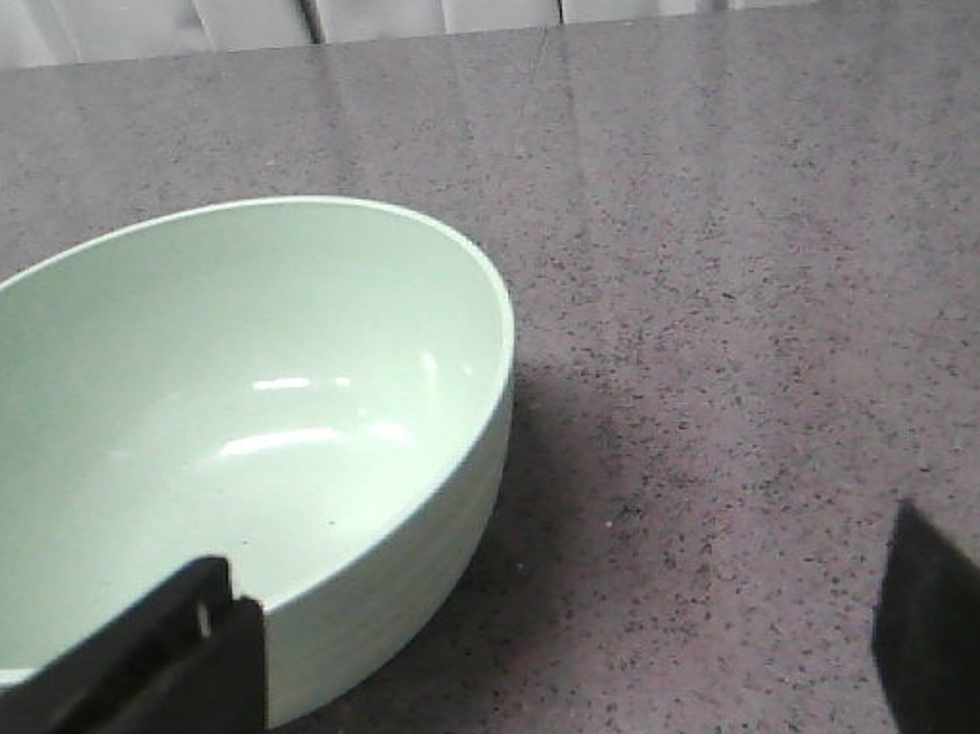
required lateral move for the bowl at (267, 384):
left
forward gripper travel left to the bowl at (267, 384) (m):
0.25
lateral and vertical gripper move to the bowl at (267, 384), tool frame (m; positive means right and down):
(-0.11, 0.07)
